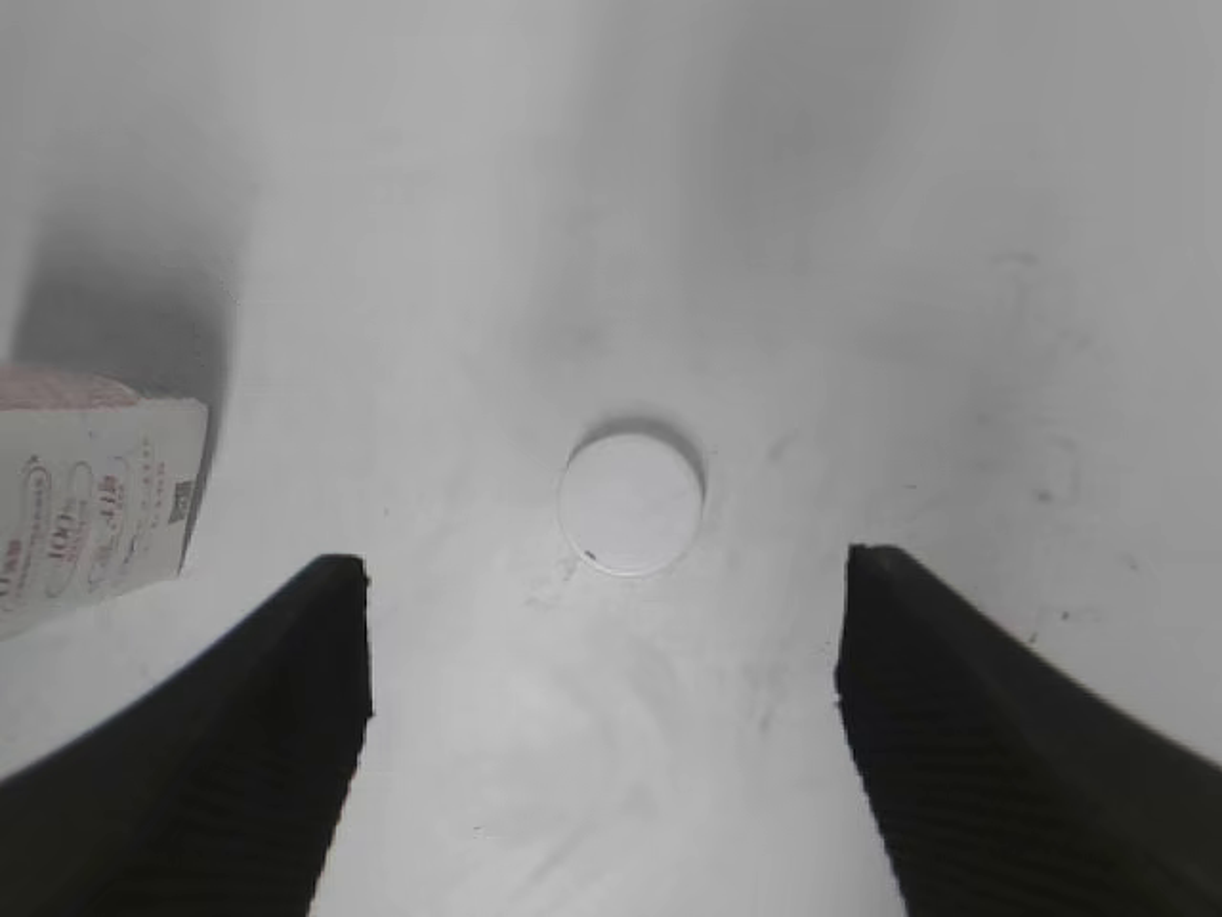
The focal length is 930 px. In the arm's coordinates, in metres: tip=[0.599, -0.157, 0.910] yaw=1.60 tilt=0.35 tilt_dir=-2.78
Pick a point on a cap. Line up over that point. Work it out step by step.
Cap: at (632, 505)
Spot straight below the gripper: (654, 470)
Gap right in the image ≈ -0.006 m
Gap up in the image ≈ -0.010 m
Image right, in the arm's axes = (cos(yaw), sin(yaw)) = (cos(1.60), sin(1.60)) = (-0.029, 1.000)
Image up, in the arm's axes = (-sin(yaw), cos(yaw)) = (-1.000, -0.029)
Move = gap right * image right + gap up * image up = -0.006 * (-0.029, 1.000) + (-0.010) * (-1.000, -0.029) = (0.010, -0.006) m
Goal = tip + move = (0.599, -0.157) + (0.010, -0.006) = (0.609, -0.163) m
Distance to move = sqrt(0.010^2 + (-0.006)^2) = 0.012 m
Lined up already (within 0.02 m)? 0.012 < 0.02, so yes
